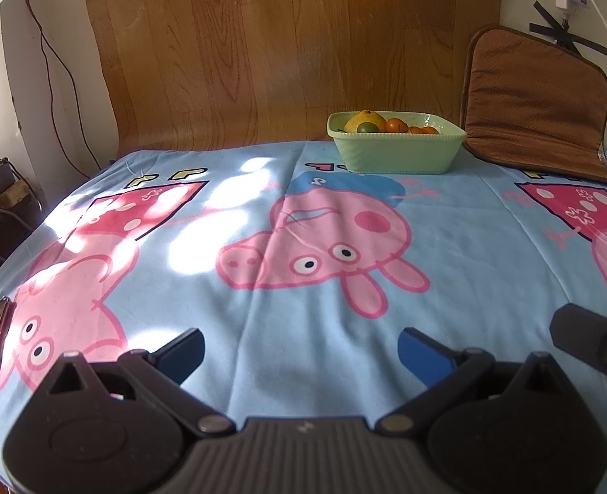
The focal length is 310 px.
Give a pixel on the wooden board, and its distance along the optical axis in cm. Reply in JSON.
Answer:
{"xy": [290, 57], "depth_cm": 45.6}

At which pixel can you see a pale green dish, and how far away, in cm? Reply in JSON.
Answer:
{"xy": [397, 152], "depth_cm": 33.4}

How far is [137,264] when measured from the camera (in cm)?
25.3

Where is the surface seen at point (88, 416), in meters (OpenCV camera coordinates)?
(-0.050, 0.038, 0.050)

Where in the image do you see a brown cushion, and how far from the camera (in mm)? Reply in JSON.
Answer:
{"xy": [534, 107], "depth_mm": 414}

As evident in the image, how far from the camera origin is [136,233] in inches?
11.83

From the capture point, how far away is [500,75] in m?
0.398

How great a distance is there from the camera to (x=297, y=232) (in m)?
0.269

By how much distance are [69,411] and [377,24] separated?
55.6cm

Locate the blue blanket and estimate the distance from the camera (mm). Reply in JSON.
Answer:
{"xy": [298, 306], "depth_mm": 198}

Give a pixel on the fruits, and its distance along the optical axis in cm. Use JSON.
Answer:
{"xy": [381, 124], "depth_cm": 37.7}

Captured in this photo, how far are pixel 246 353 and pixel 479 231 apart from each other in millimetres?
218

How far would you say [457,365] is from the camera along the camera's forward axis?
0.289 ft

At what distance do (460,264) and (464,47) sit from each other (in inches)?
17.13

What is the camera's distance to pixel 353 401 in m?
0.144

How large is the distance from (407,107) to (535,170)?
0.249 meters

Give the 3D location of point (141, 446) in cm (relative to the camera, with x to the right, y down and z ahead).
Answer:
(-3.3, 4.0, 4.6)

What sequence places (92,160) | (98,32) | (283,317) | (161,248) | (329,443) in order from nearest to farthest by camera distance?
(329,443), (283,317), (161,248), (98,32), (92,160)

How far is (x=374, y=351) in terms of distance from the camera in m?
0.166

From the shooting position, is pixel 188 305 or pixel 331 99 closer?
pixel 188 305

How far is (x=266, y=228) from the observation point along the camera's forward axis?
0.910 feet

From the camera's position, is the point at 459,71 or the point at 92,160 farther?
the point at 92,160
